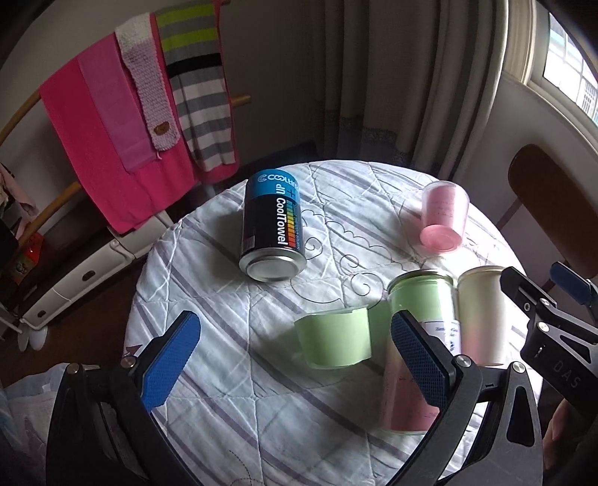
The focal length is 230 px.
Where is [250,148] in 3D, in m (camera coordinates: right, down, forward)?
(-0.260, -0.591, 1.291)

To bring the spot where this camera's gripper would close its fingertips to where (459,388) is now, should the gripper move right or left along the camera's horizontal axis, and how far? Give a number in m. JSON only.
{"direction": "right", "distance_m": 0.053}

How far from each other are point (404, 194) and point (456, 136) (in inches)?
18.94

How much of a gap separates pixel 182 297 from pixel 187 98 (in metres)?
0.749

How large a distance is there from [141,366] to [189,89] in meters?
0.868

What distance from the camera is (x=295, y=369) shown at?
186mm

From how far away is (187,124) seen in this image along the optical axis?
2.296 ft

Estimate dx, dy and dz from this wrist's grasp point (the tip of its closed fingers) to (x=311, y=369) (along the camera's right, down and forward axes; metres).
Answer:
(0.016, 0.076, 0.055)

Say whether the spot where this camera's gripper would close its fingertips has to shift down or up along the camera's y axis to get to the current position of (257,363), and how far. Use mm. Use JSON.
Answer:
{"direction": "down", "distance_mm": 73}

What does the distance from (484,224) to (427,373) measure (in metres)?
0.318

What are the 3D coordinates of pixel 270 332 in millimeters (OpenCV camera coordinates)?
(-22, 82, 208)

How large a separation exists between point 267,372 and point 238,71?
1196 mm

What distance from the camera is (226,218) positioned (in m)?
0.291

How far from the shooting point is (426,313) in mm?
149

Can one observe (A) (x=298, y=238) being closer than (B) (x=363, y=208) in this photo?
Yes

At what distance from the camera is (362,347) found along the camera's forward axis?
15.9cm

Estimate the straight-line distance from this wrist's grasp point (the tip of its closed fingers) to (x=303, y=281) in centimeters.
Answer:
10.6

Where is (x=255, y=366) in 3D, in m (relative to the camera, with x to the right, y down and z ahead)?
(-0.035, 0.110, 0.190)

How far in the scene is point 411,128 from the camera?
664mm

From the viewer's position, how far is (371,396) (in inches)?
6.54

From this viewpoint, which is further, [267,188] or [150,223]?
[150,223]

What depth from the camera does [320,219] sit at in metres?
0.282

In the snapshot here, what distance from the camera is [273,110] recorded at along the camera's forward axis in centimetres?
111.6

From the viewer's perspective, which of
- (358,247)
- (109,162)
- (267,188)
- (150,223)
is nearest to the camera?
(267,188)

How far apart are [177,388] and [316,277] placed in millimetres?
186

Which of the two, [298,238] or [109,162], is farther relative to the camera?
[109,162]

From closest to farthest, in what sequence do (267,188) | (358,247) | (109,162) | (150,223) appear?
(267,188) → (358,247) → (109,162) → (150,223)
